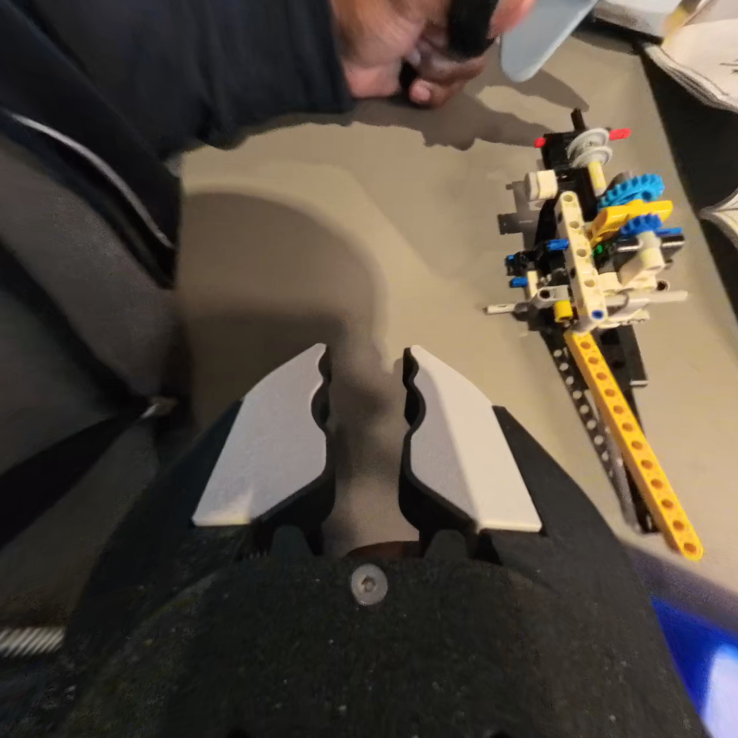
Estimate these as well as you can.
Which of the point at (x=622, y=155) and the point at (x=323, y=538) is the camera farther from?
point at (x=622, y=155)

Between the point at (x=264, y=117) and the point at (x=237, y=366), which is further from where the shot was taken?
point at (x=264, y=117)

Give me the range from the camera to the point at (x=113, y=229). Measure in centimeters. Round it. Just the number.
16

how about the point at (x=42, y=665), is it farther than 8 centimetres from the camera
Yes

